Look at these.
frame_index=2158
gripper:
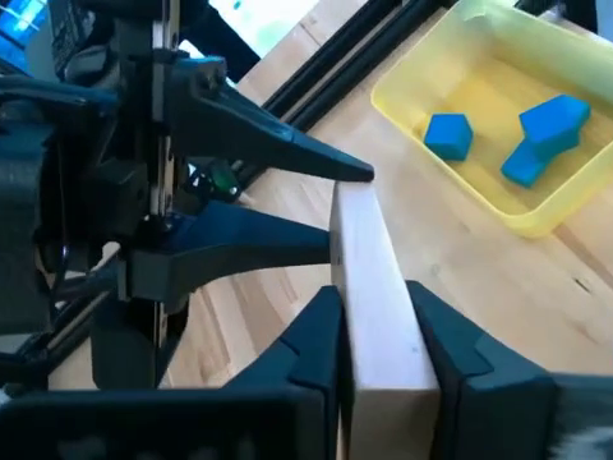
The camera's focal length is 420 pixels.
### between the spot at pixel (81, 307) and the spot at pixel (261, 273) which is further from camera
It's the spot at pixel (81, 307).

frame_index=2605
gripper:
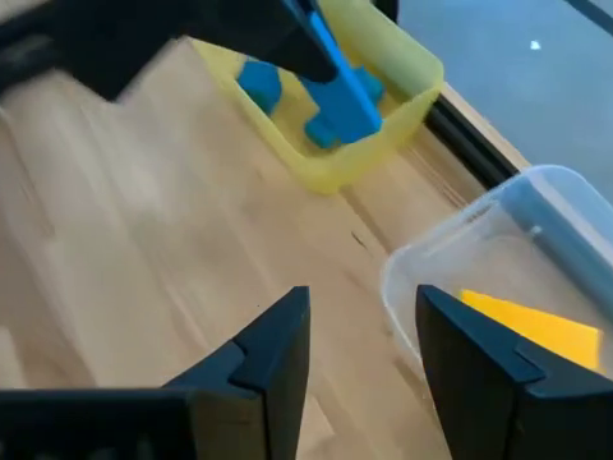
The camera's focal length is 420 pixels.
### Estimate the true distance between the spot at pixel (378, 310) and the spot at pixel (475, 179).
~0.137 m

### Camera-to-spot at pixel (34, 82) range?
I'd say 0.420 m.

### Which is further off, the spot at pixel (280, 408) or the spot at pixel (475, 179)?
The spot at pixel (475, 179) is the farther one.

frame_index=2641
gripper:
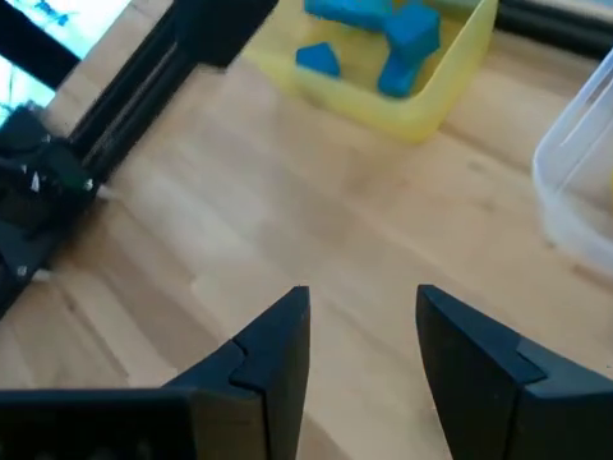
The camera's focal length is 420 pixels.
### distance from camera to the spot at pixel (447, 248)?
Estimated at 0.287 m.

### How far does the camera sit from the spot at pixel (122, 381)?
0.363 m, roughly.

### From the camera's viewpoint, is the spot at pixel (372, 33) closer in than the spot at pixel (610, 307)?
no

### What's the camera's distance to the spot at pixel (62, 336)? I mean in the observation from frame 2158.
I'd say 0.596 m.

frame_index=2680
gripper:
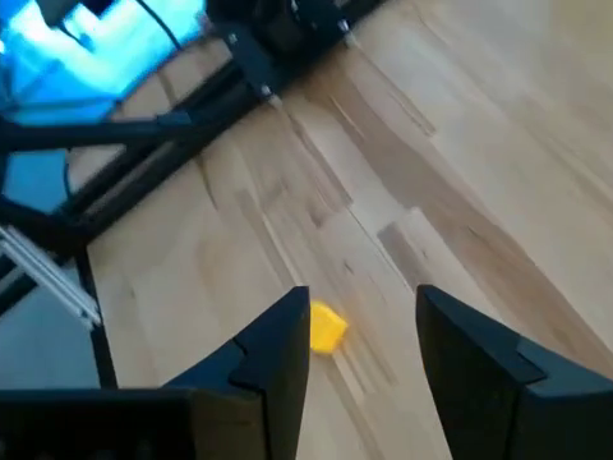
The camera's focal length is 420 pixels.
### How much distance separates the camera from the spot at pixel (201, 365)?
The spot at pixel (201, 365) sits about 0.067 m away.

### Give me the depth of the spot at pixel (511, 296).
It's about 0.304 m away.

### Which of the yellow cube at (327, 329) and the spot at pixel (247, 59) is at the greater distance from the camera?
The spot at pixel (247, 59), by depth.

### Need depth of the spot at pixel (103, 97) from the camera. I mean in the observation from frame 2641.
0.478 m or so.

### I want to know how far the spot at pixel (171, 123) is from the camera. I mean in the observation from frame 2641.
Depth: 0.446 m.

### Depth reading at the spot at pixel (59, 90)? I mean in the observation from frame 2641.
It's roughly 0.553 m from the lens.

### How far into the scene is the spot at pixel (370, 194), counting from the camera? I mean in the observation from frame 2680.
It's 0.386 m away.

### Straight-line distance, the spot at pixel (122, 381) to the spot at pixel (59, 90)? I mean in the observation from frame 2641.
My estimate is 0.400 m.

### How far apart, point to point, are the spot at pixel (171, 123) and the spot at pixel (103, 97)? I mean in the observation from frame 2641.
Around 0.100 m, point to point.

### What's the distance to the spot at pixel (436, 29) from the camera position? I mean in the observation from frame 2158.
I'd say 0.366 m.

